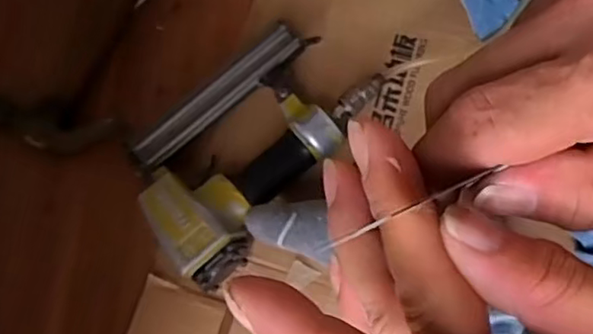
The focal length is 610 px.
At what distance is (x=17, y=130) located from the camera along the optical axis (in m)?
0.682

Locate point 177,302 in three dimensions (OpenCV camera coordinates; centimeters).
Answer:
(-11.6, 13.2, 59.7)

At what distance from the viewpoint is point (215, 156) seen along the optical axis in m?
0.608

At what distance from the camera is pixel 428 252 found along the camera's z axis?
0.554 ft

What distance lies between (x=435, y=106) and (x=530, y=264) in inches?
2.33

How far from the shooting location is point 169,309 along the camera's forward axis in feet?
1.957

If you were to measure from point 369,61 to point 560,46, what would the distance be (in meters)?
0.478

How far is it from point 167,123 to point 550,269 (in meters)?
0.502

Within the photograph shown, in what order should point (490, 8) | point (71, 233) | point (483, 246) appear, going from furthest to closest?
point (71, 233) > point (490, 8) > point (483, 246)

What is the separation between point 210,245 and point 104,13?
32.7 centimetres

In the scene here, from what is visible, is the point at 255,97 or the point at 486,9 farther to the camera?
the point at 255,97

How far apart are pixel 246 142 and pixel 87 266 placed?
0.767 ft

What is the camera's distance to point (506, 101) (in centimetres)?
16.3

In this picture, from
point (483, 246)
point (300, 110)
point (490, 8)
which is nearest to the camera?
point (483, 246)

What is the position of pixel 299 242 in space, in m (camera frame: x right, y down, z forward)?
(0.003, 0.065, 0.531)

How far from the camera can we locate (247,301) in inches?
6.21

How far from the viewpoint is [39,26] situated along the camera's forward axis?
693 mm

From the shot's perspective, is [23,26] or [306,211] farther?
[23,26]

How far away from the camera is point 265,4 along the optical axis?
2.223 feet

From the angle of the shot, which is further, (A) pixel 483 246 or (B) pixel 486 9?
(B) pixel 486 9

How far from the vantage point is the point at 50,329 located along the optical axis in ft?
2.160

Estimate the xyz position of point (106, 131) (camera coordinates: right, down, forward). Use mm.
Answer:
(-195, -36, 630)

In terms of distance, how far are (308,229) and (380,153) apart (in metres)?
0.353
